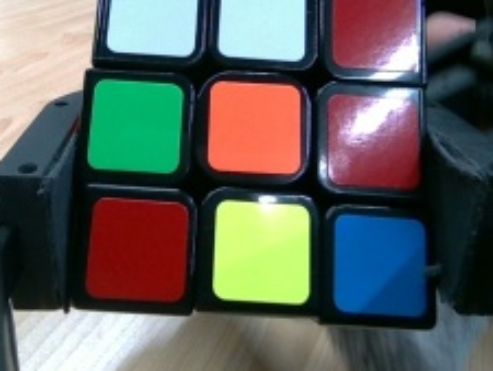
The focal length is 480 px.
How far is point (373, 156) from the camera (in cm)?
8.2
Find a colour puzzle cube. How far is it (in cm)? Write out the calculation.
Position in the image: (250, 214)
Endpoints: (80, 135), (419, 154)
Size in the image = √((419 - 80)² + (154 - 135)²) = 340 px
Real size ≈ 5.9 cm
Depth = focal length · real size / size in the image = 480 · 5.9 / 340 = 8.3 cm
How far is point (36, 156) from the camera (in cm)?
7.6
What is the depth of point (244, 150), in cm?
8.3
